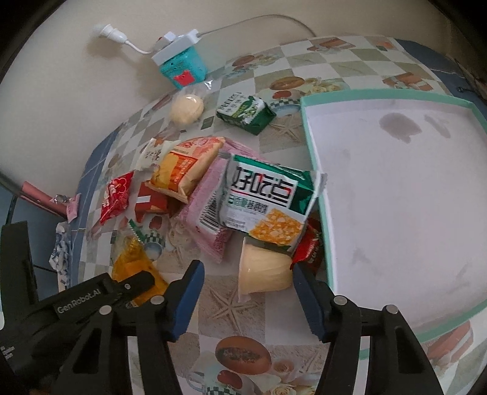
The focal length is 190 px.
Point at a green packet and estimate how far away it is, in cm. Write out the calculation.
Location: (264, 200)
Edge pixels: (218, 193), (309, 213)
Span in pixels = √((309 - 218)² + (213 - 193)²) = 93 px
Physical span ≈ 6.4 cm
Distance from the camera = focal length × physical span / span in pixels = 190 × 6.4 / 93 = 13.1 cm
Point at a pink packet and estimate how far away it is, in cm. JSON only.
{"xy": [198, 214], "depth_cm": 15.6}
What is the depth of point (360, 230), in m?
0.129
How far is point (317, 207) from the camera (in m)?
0.124
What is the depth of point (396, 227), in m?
0.116
